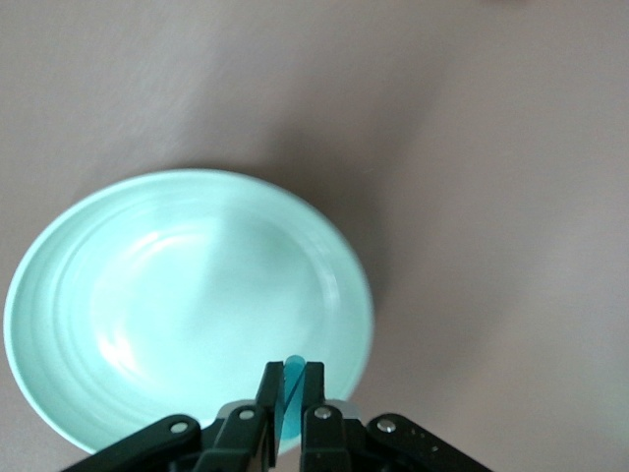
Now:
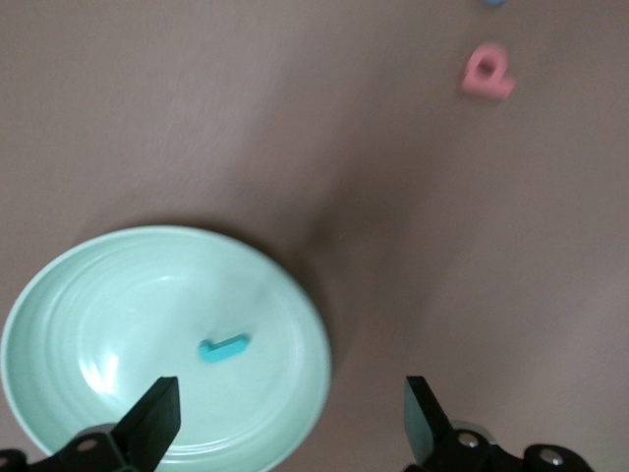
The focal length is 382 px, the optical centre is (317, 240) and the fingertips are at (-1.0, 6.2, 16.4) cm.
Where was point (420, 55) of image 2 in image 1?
out of view
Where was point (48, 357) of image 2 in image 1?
[59, 339]
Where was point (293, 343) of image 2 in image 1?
[327, 294]
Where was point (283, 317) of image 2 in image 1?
[314, 264]
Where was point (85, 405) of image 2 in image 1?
[106, 388]
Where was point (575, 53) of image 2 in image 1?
out of view
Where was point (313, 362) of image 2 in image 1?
[351, 311]
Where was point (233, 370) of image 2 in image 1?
[266, 331]
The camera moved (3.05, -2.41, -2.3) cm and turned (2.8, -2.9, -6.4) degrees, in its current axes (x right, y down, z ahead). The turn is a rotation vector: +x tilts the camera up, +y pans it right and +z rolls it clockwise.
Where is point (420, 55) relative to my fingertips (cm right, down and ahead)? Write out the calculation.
In image 1: out of view, so can't triangulate
Estimated depth ~ 22.9 cm
Right of the camera = (x - centre x) * depth / focal length = (420 - 317) * 22.9 / 382 = 6.2 cm
Down from the camera = (y - centre y) * depth / focal length = (55 - 240) * 22.9 / 382 = -11.1 cm
From the fingertips = (right, down, depth) - fingertips = (6.2, -11.1, 22.9) - (-1.0, 6.2, 16.4) = (7.2, -17.3, 6.5) cm
Is that point where the fingertips would close? no
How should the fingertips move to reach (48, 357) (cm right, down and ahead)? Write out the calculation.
In image 1: (59, 339)
Lens distortion: small
Without the rotation = (59, 339) rotated by (-2.8, 2.9, 6.4) degrees = (73, 328)
Shift in y = 328 - 357 = -29 px
Pixels from centre = 328 - 240 = 88 px
Depth = (focal length * move down - pixels from centre * move ahead) / shift = (382 * (-2.41) - 88 * (-2.3)) / (-29) = (-920.62 - (-202.4)) / (-29) = -718.22 / (-29) = 24.8 cm
Right of the camera ~ -17.7 cm
Down from the camera ~ 7.7 cm
From the fingertips = (right, down, depth) - fingertips = (-17.7, 7.7, 24.8) - (-1.0, 6.2, 16.4) = (-16.7, 1.5, 8.4) cm
Is that point where the fingertips would close? no
